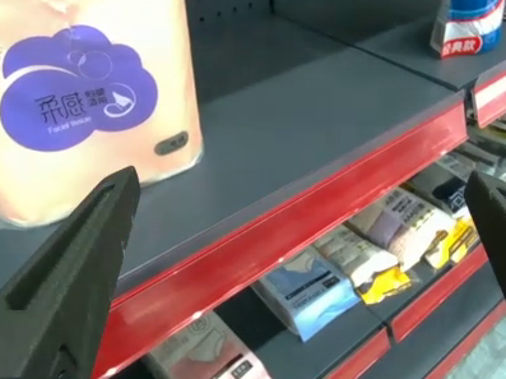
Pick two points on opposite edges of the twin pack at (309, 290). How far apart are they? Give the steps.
True span ~ 12.6 cm
Endpoints: (277, 314), (337, 270)
Span in pixels = sqrt((337 - 277)**2 + (314 - 270)**2) = 74 px
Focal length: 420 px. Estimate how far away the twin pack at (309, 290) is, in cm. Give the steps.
Depth = focal length * true span / span in pixels = 420 * 12.6 / 74 = 71.5 cm
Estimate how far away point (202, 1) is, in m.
0.519
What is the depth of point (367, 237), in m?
0.781
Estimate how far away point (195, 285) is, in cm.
26.9
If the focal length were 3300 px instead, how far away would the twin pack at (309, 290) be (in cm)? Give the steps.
Depth = focal length * true span / span in pixels = 3300 * 12.6 / 74 = 561.9 cm
